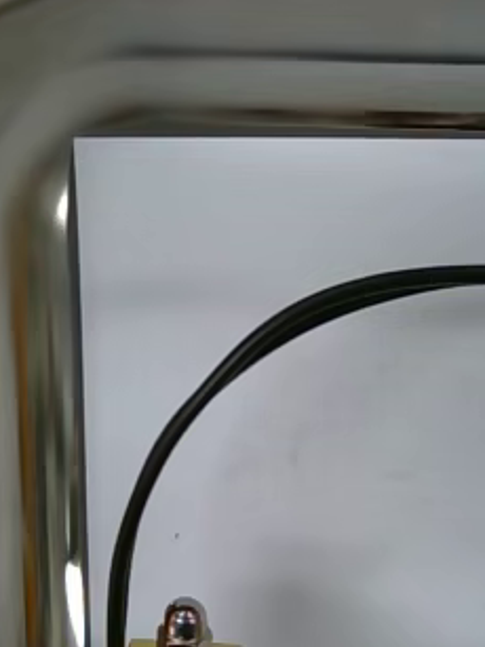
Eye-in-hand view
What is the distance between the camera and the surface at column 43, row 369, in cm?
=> Estimated at 11.5cm.
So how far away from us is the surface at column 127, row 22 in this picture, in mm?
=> Maybe 92mm.
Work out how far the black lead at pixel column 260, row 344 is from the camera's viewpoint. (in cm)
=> Estimated at 11.6cm.
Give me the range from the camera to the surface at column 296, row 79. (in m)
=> 0.107m or so.
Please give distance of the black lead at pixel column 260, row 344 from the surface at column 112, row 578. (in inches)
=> approx 1.7in
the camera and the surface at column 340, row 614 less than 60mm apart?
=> no
